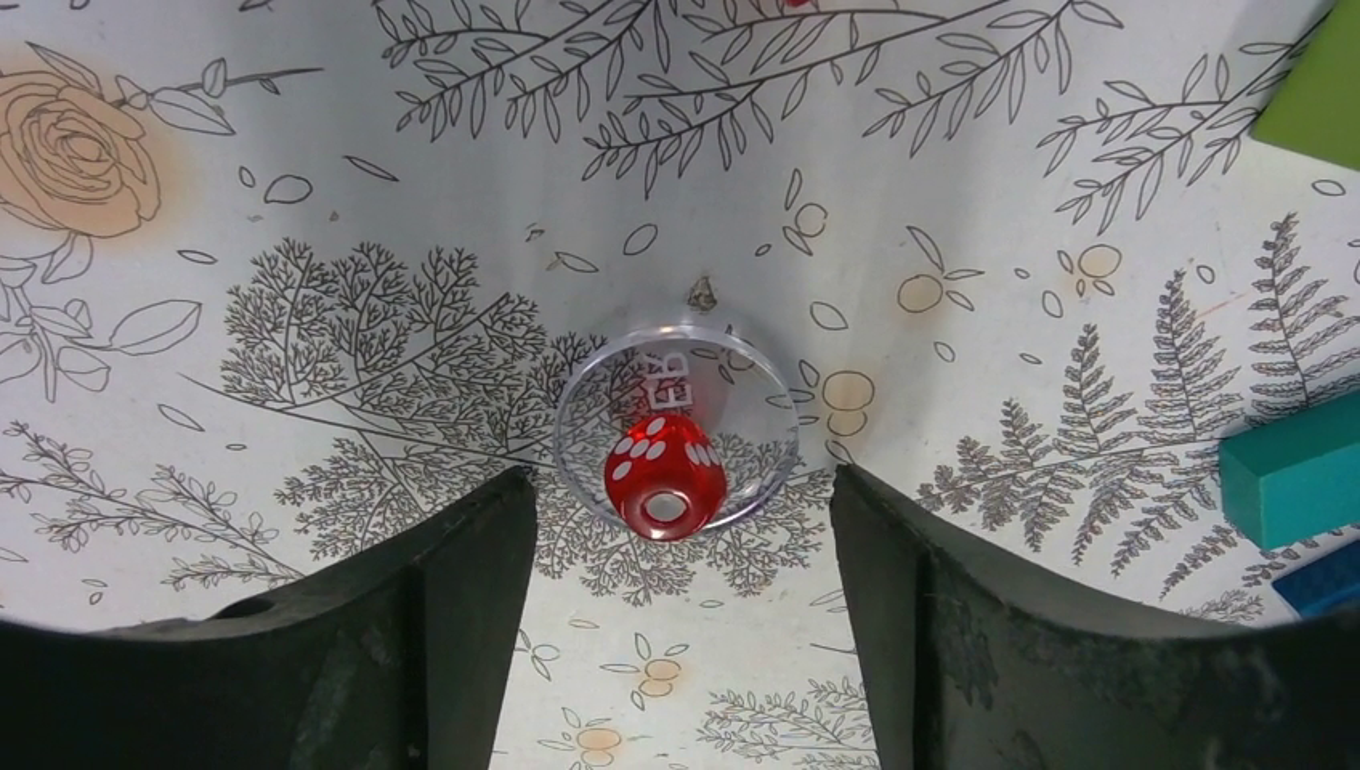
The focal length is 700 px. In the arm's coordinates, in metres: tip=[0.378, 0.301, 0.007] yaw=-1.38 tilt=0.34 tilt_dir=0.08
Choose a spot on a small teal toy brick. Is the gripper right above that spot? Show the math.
Small teal toy brick: at (1291, 461)
Where the gripper would land: (682, 478)
Gap right in the image ~ 0.126 m
Gap up in the image ~ 0.006 m
Image right, in the arm's axes = (cos(yaw), sin(yaw)) = (cos(-1.38), sin(-1.38)) = (0.190, -0.982)
Image up, in the arm's axes = (-sin(yaw), cos(yaw)) = (0.982, 0.190)
Move = gap right * image right + gap up * image up = 0.126 * (0.190, -0.982) + 0.006 * (0.982, 0.190) = (0.030, -0.123) m
Goal = tip + move = (0.378, 0.301) + (0.030, -0.123) = (0.408, 0.178) m
Distance to move = sqrt(0.030**2 + (-0.123)**2) = 0.127 m
Lined up (within 0.02 m)? 0.127 >= 0.02, so no
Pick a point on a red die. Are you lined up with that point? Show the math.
Red die: at (663, 466)
Where the gripper would land: (682, 478)
Gap right in the image ~ -0.004 m
Gap up in the image ~ 0.018 m
Image right, in the arm's axes = (cos(yaw), sin(yaw)) = (cos(-1.38), sin(-1.38)) = (0.190, -0.982)
Image up, in the arm's axes = (-sin(yaw), cos(yaw)) = (0.982, 0.190)
Move = gap right * image right + gap up * image up = -0.004 * (0.190, -0.982) + 0.018 * (0.982, 0.190) = (0.017, 0.007) m
Goal = tip + move = (0.378, 0.301) + (0.017, 0.007) = (0.395, 0.308) m
Distance to move = sqrt(0.017**2 + 0.007**2) = 0.018 m
Lined up (within 0.02 m)? 0.018 < 0.02, so yes
